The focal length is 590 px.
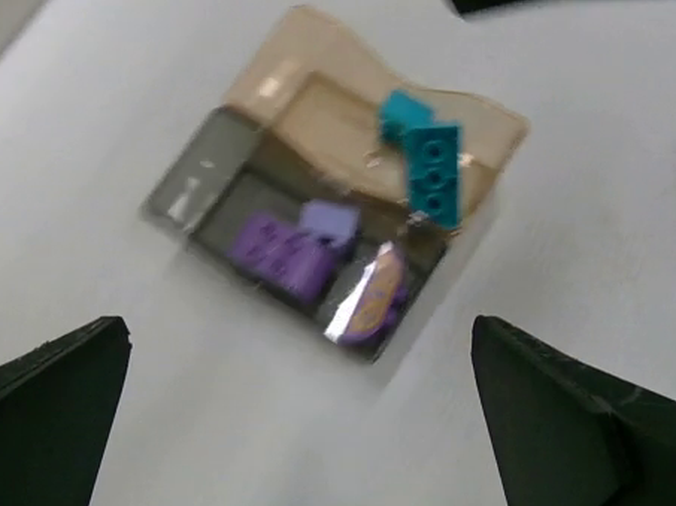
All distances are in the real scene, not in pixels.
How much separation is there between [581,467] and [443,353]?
10.83 inches

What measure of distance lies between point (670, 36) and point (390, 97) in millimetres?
202

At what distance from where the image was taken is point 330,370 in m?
0.364

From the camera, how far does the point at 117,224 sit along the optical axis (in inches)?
15.79

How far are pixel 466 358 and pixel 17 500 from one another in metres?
0.296

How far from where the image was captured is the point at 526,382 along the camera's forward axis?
112 mm

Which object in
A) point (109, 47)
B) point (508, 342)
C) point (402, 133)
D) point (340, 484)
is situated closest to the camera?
point (508, 342)

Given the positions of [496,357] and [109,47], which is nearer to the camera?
[496,357]

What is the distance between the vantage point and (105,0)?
0.452 m

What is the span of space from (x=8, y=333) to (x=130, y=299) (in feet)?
0.291

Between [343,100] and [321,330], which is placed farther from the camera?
[343,100]

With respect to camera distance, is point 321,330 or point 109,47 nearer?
point 321,330

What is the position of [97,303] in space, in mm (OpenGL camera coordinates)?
(-162, -34, -387)

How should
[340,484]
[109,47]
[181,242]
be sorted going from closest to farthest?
[340,484]
[181,242]
[109,47]

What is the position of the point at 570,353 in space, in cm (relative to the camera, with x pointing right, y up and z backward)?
(14.0, -6.0, -35.5)

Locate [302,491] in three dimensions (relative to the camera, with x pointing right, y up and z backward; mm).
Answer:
(-22, -143, -346)

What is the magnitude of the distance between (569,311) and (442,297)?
7.7 centimetres

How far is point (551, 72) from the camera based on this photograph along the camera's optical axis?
0.404 meters

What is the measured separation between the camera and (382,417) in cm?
35.4

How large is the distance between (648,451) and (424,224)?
0.290 m

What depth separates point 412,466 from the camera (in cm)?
34.5

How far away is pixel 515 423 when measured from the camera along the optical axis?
4.65 inches

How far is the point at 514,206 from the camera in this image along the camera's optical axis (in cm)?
38.2
